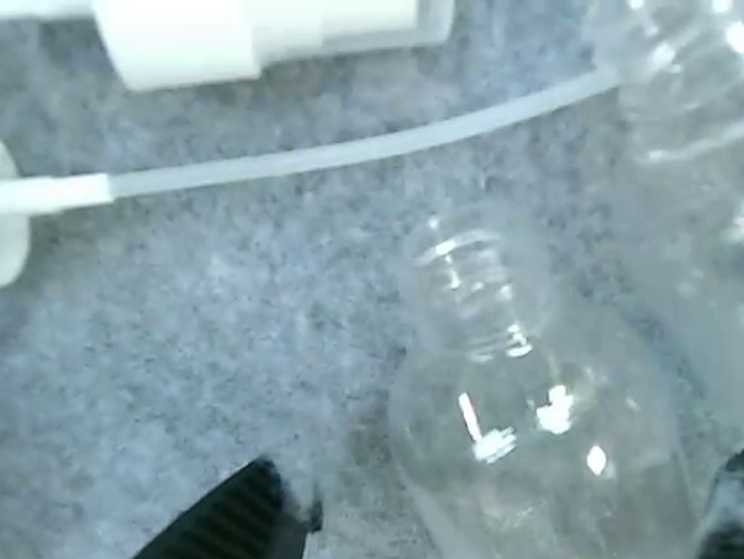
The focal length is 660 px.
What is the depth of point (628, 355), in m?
0.116
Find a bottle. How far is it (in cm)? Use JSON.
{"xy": [534, 441], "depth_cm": 12.0}
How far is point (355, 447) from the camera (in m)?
0.128
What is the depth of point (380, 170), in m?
0.101
